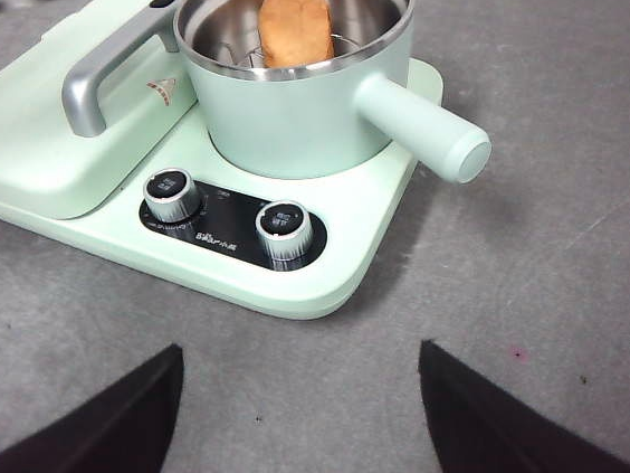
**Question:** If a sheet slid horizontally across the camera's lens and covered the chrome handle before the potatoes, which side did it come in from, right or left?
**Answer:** Left.

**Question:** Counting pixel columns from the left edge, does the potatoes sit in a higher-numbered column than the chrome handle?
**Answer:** Yes.

